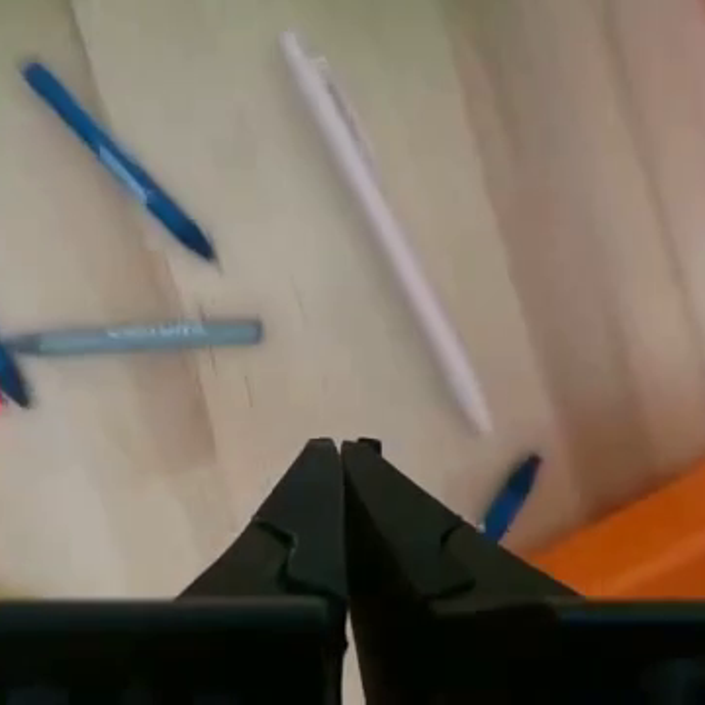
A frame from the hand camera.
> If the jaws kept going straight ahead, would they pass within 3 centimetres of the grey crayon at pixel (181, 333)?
Nope
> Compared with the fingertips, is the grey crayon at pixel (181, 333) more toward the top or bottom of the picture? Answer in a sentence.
The grey crayon at pixel (181, 333) is closer to the top edge than the fingertips.
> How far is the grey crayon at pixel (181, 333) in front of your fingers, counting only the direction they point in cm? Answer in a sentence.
The grey crayon at pixel (181, 333) lies ahead of the gripper tips, along the gripper axis, by 10.5 centimetres.
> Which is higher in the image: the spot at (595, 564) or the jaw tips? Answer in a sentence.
The jaw tips are higher in the image.
